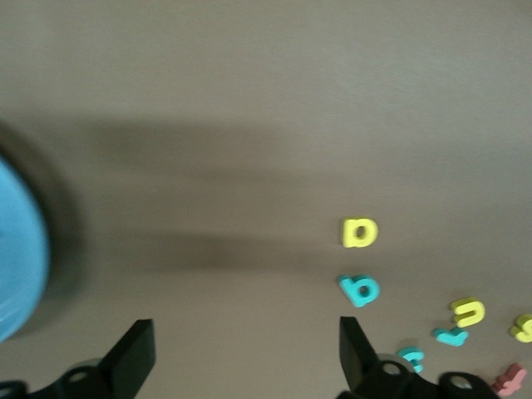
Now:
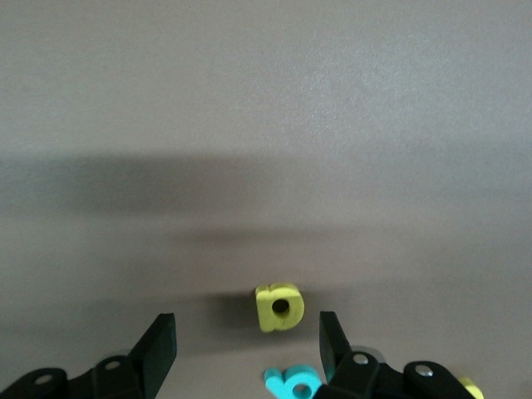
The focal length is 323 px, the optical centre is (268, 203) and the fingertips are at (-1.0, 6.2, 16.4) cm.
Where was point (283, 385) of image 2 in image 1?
[352, 284]
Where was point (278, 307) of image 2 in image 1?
[357, 232]
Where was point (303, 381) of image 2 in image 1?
[366, 284]
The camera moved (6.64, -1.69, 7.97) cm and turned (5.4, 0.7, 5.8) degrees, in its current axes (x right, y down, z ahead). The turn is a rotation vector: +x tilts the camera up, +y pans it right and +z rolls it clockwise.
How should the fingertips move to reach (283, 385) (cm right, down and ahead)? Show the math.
Match in image 1: (352, 284)
Lens distortion: small
Corrected for the turn = (352, 284) rotated by (-5.4, -0.7, -5.8) degrees = (360, 308)
Parallax in x = 360 - 283 = 77 px
Pixels from centre = 360 - 268 = 92 px
Depth = (focal length × move right - pixels from centre × move ahead) / parallax = (323 × 6.64 - 92 × 7.97) / 77 = (2144.72 - 733.24) / 77 = 1411.48 / 77 = 18.3 cm
Right of the camera = (x - centre x) × depth / focal length = (283 - 268) × 18.3 / 323 = 0.8 cm
Down from the camera = (y - centre y) × depth / focal length = (385 - 203) × 18.3 / 323 = 10.3 cm
Offset = (right, down, depth) - fingertips = (0.8, 10.3, 18.3) - (-1.0, 6.2, 16.4) = (1.8, 4.1, 1.9) cm
Would closing now pinch that exact spot? no
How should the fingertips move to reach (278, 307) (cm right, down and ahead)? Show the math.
Match in image 1: (357, 232)
Lens distortion: small
Corrected for the turn = (357, 232) rotated by (-5.4, -0.7, -5.8) degrees = (358, 254)
Parallax in x = 358 - 278 = 80 px
Pixels from centre = 358 - 268 = 90 px
Depth = (focal length × move right - pixels from centre × move ahead) / parallax = (323 × 6.64 - 90 × 7.97) / 80 = (2144.72 - 717.3) / 80 = 1427.42 / 80 = 17.8 cm
Right of the camera = (x - centre x) × depth / focal length = (278 - 268) × 17.8 / 323 = 0.6 cm
Down from the camera = (y - centre y) × depth / focal length = (307 - 203) × 17.8 / 323 = 5.7 cm
Offset = (right, down, depth) - fingertips = (0.6, 5.7, 17.8) - (-1.0, 6.2, 16.4) = (1.6, -0.5, 1.4) cm
Would closing now pinch that exact spot? maybe
